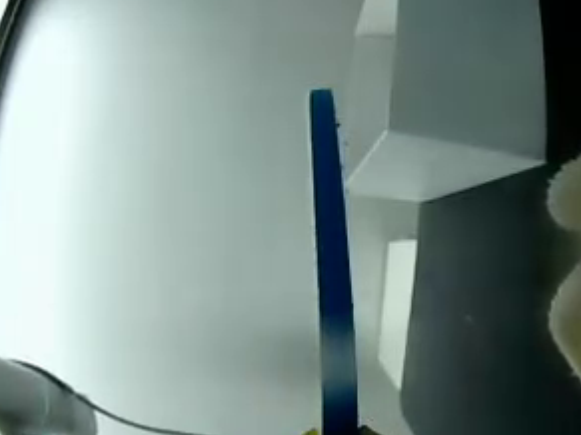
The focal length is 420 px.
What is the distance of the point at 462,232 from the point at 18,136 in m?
1.888

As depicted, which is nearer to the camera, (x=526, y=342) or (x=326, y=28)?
(x=526, y=342)

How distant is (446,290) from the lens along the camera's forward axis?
521 millimetres

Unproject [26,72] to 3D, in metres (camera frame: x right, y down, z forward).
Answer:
(-1.263, -0.731, 1.644)

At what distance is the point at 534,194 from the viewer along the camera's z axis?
0.324 meters

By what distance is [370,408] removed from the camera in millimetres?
1545

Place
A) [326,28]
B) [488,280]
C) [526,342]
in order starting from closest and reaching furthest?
[526,342], [488,280], [326,28]

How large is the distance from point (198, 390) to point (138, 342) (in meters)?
0.306

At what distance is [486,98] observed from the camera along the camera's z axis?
310 mm

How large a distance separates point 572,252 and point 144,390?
1.659m

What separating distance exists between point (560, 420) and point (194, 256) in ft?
4.732

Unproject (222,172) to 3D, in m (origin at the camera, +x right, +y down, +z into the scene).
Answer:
(-0.255, -0.171, 1.568)

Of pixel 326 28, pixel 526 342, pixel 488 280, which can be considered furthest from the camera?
pixel 326 28

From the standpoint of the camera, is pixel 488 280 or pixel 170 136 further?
pixel 170 136

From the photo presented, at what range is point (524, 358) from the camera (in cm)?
30.1

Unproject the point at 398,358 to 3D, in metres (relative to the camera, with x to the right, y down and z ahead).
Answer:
(0.329, 0.430, 1.216)

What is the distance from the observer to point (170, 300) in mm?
1560

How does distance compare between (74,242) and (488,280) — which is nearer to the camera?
(488,280)

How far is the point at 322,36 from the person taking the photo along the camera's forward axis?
1.556 m

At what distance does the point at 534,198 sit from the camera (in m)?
0.323

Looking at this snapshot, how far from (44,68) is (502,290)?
201.7 centimetres

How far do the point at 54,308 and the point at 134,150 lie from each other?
73.8cm

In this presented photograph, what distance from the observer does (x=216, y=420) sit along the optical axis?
5.043ft
